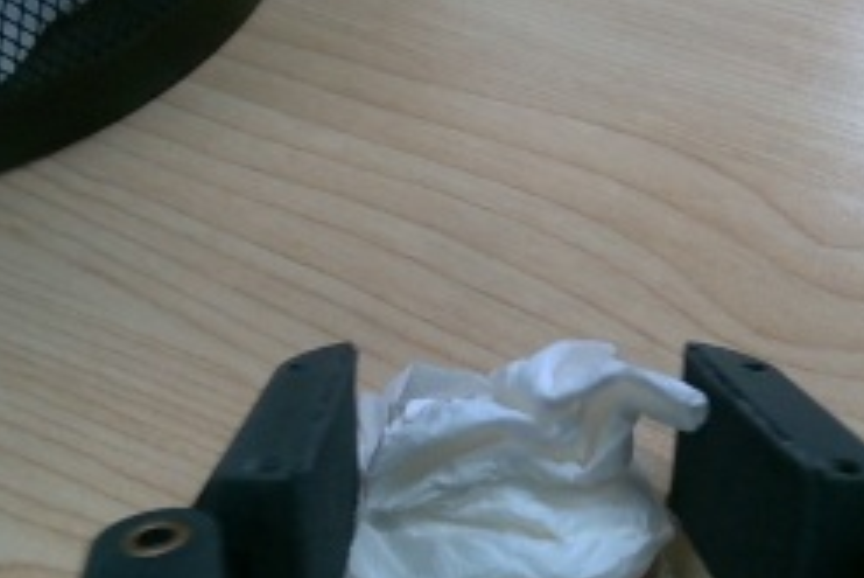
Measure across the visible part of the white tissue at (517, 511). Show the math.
Actual span ≈ 3.6 cm
Opposite edges: (365, 495), (668, 528)
Span in pixels = √((668 - 365)² + (528 - 495)²) = 305 px
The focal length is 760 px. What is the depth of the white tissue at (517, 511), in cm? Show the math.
Depth = focal length × actual span / span in pixels = 760 × 3.6 / 305 = 9.0 cm
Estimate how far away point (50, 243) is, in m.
0.151
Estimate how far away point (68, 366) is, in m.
0.134
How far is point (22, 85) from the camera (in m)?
0.158
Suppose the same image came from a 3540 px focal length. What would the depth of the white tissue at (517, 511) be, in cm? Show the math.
Depth = focal length × actual span / span in pixels = 3540 × 3.6 / 305 = 41.8 cm
